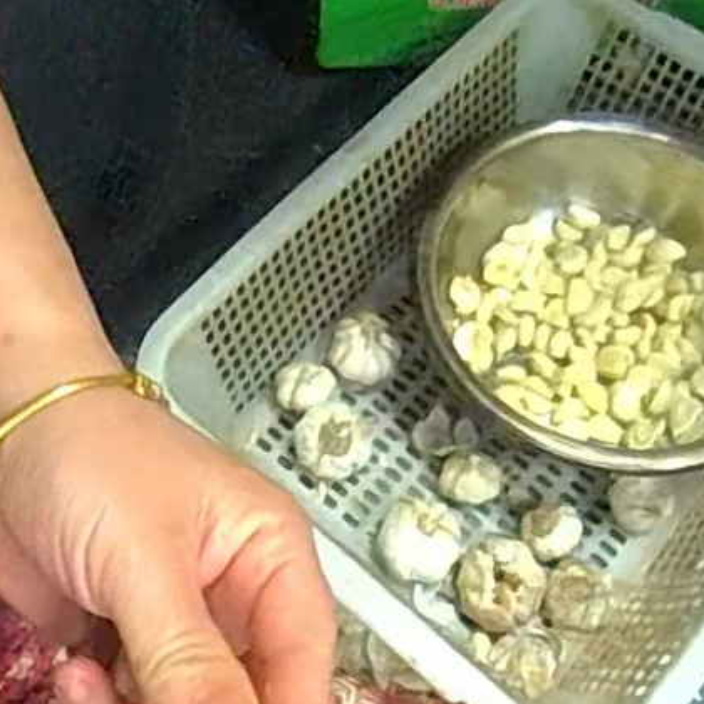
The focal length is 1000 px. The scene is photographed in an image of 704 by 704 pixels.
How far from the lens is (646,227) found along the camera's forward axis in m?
0.798

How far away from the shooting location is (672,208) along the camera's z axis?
0.801 metres

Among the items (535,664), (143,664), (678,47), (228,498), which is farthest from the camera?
(678,47)

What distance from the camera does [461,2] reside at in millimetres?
803

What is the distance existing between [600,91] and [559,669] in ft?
1.459

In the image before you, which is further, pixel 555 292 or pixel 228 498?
pixel 555 292

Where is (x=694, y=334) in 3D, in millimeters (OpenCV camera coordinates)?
(257, -13, 770)

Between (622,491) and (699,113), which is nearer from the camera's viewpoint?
(622,491)

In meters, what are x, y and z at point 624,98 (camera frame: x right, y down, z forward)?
(0.212, -0.198, 0.801)

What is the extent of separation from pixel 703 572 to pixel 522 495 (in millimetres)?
130

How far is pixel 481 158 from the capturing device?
0.772 meters

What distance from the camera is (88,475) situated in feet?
0.813

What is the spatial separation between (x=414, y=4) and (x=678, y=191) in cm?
25.2

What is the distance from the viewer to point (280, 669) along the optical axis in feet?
0.776

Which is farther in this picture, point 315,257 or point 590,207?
point 590,207

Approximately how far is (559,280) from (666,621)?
267 mm

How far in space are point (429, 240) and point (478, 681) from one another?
0.294 m

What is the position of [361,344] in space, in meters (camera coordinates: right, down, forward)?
(0.006, -0.005, 0.733)

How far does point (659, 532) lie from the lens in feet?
2.310

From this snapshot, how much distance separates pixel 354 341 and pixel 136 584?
50.7 cm

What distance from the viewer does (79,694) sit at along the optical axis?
256 millimetres

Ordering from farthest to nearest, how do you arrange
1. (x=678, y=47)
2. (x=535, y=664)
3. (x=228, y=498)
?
(x=678, y=47)
(x=535, y=664)
(x=228, y=498)

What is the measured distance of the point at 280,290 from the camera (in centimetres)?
69.4
